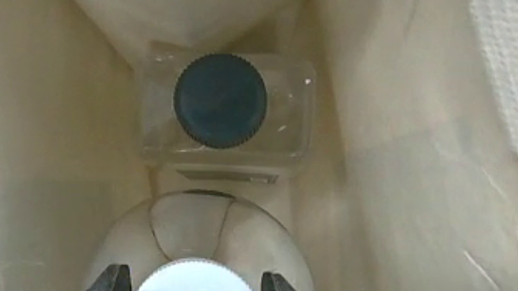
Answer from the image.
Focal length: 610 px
[INFO] estimated width of the dark cap seen at (218,98) (centimeters): 3
